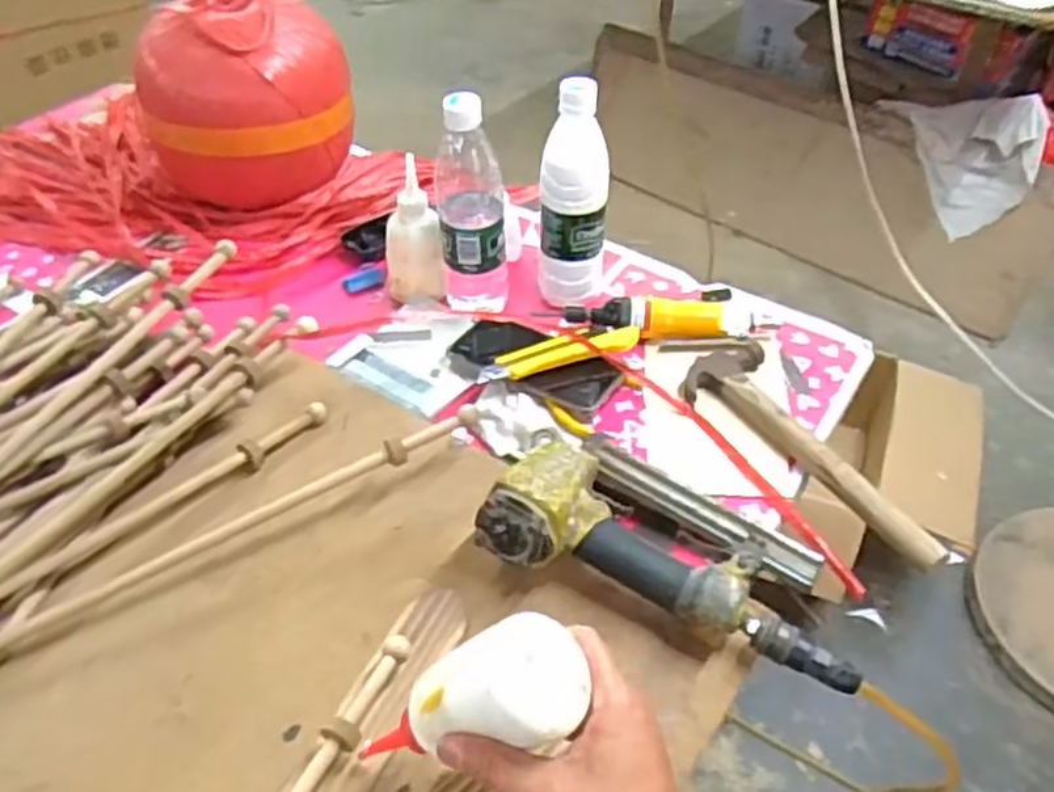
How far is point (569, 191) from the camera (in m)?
0.805
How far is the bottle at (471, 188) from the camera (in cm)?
83.9
